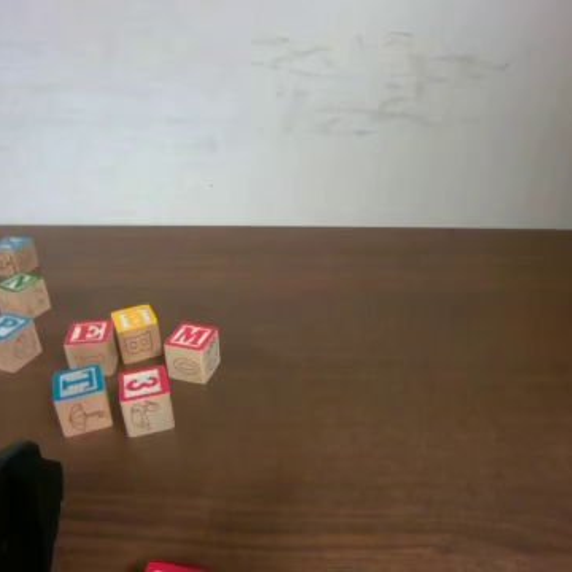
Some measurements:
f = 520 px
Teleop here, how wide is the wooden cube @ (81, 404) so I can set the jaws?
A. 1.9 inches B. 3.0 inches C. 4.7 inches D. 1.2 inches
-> D
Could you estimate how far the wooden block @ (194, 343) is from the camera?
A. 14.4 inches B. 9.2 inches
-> A
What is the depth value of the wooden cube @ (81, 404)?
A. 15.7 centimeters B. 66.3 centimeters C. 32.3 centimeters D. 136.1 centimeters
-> C
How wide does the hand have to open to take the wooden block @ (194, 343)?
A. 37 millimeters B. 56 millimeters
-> A
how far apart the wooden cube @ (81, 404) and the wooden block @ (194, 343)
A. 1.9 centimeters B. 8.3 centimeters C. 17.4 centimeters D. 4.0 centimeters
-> B
